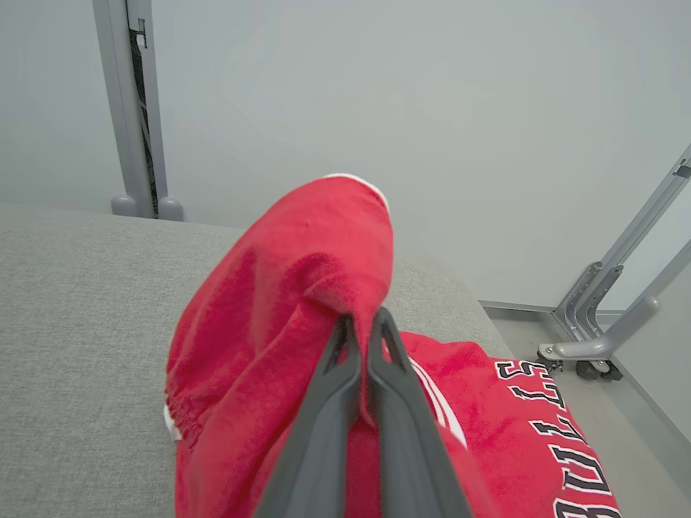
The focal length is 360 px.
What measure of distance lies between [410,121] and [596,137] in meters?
0.287

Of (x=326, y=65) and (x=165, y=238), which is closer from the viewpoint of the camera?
(x=165, y=238)

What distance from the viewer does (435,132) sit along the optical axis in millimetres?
537

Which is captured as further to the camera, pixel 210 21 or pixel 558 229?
pixel 558 229

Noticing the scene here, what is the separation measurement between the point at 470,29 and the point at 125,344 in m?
0.509

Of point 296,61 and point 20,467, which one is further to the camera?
point 296,61

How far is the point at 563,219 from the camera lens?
0.639 metres

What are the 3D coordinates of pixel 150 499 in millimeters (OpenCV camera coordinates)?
(-94, 115, 162)

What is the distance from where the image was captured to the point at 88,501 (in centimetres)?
15.5

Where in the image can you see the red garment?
(286, 302)

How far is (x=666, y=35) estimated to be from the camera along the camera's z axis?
0.454 m

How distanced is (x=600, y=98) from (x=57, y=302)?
0.664 metres

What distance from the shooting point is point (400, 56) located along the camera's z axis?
472mm

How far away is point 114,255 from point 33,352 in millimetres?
108

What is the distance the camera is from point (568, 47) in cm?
45.5

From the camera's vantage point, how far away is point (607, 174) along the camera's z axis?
573 millimetres

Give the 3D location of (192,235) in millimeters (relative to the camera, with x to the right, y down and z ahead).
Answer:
(-151, -23, 359)

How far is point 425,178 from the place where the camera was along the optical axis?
1.900 feet
